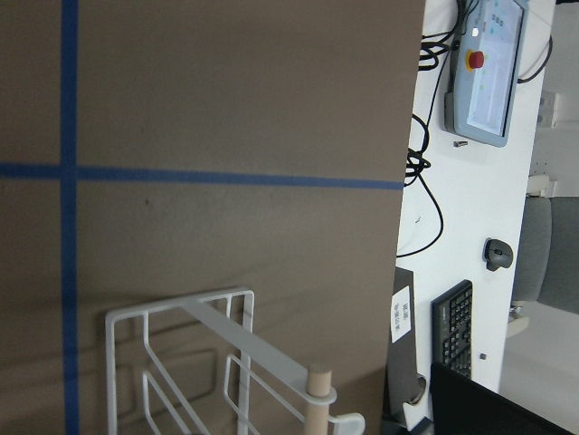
depth of the point at (8, 26) ... 25.5 cm.
depth of the point at (221, 210) ... 37.5 cm.
depth of the point at (194, 164) ... 35.1 cm.
depth of the point at (235, 171) ... 37.8 cm.
depth of the point at (23, 323) ... 28.5 cm.
depth of the point at (419, 229) ... 77.7 cm.
straight-line distance the point at (419, 229) to the point at (194, 164) ... 53.8 cm.
the point at (23, 323) / the point at (8, 26) distance ... 19.2 cm.
